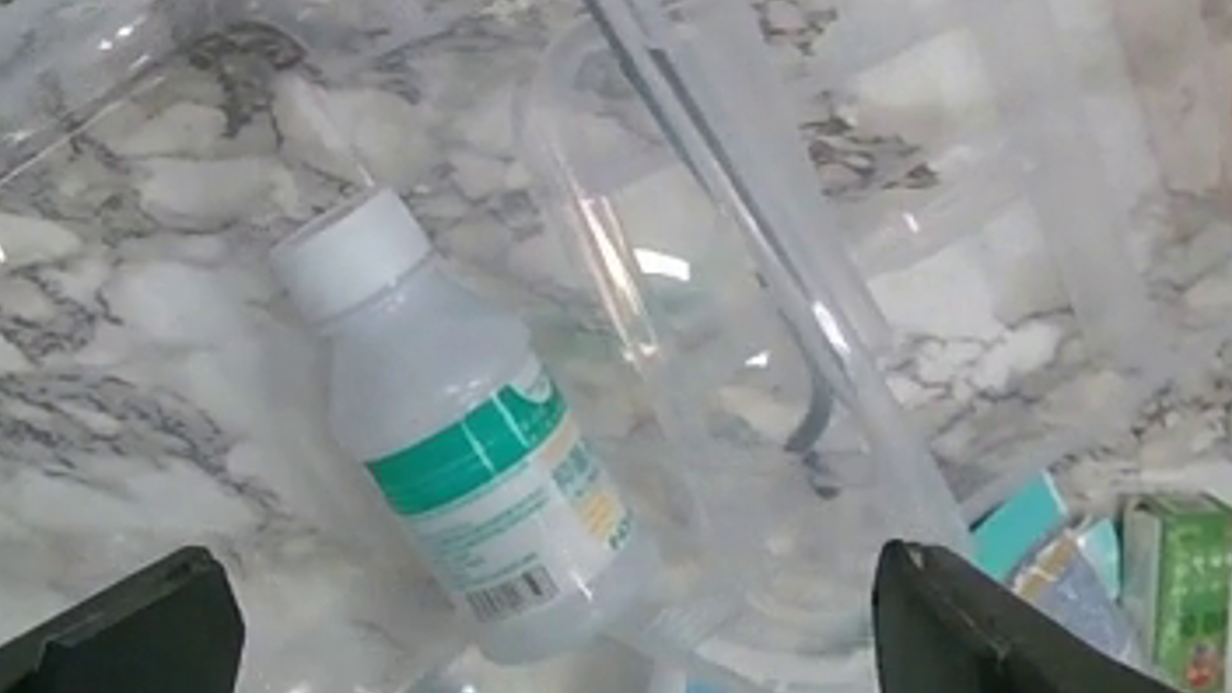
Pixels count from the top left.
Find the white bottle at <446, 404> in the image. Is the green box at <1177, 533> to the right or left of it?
right

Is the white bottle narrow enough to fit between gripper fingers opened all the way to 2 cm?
no

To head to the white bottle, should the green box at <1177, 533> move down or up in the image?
up

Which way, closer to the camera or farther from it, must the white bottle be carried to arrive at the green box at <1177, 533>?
farther

